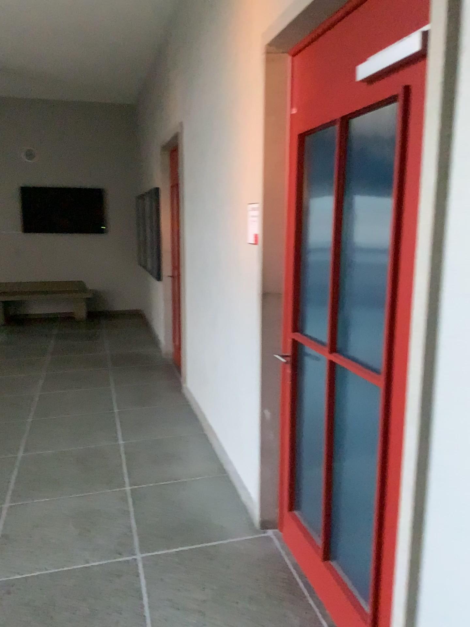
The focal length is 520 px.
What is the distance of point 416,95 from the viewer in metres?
1.43

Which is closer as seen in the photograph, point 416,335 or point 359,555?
point 416,335

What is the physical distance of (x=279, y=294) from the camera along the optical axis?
252cm

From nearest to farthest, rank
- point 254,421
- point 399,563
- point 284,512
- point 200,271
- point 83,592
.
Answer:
point 399,563, point 83,592, point 284,512, point 254,421, point 200,271

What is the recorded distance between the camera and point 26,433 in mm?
3959

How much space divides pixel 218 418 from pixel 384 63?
2.73 meters

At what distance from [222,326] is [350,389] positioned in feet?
5.59

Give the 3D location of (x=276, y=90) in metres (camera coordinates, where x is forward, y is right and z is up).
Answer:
(2.43, 0.20, 1.01)

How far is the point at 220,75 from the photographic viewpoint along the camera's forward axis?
338 cm

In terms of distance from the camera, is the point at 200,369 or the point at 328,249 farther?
the point at 200,369

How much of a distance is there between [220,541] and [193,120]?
10.6 feet

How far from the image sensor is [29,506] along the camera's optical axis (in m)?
2.94

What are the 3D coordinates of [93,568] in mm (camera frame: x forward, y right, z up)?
(2428, -659, -1223)

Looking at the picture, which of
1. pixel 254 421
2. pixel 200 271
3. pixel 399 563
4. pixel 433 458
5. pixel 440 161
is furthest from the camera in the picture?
pixel 200 271

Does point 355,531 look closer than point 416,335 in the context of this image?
No

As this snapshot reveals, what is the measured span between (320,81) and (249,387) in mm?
1656

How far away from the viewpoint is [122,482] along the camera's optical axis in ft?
10.5

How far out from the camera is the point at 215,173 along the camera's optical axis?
3646mm

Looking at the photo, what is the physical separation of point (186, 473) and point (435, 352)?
2402 millimetres

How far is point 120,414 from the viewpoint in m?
4.33

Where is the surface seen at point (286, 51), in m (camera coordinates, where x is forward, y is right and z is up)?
(2.31, 0.23, 1.13)

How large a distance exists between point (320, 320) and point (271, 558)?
3.85ft

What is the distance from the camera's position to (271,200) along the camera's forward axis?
101 inches
